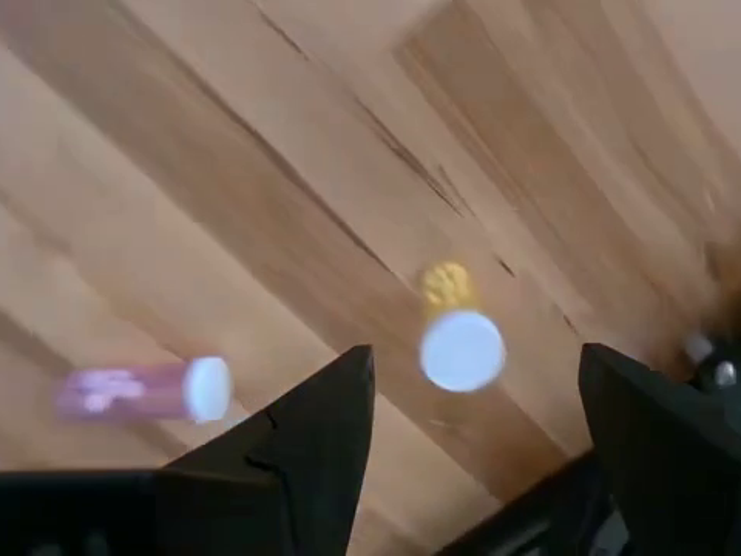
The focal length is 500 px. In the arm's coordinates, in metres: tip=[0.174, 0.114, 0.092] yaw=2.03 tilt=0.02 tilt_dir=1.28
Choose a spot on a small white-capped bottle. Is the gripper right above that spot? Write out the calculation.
Small white-capped bottle: at (460, 346)
Going straight down, the gripper lands at: (457, 227)
Error right in the image ≈ -0.003 m
Error up in the image ≈ -0.021 m
Image right, in the arm's axes = (cos(yaw), sin(yaw)) = (cos(2.03), sin(2.03)) = (-0.443, 0.896)
Image up, in the arm's axes = (-sin(yaw), cos(yaw)) = (-0.896, -0.443)
Move = error right × image right + error up × image up = -0.003 × (-0.443, 0.896) + (-0.021) × (-0.896, -0.443) = (0.020, 0.007) m
New position = tip + move = (0.174, 0.114) + (0.020, 0.007) = (0.194, 0.121) m
Length of the move = √(0.020² + 0.007²) = 0.021 m
Lined up (within 0.02 m)? 0.021 ≥ 0.02, so no
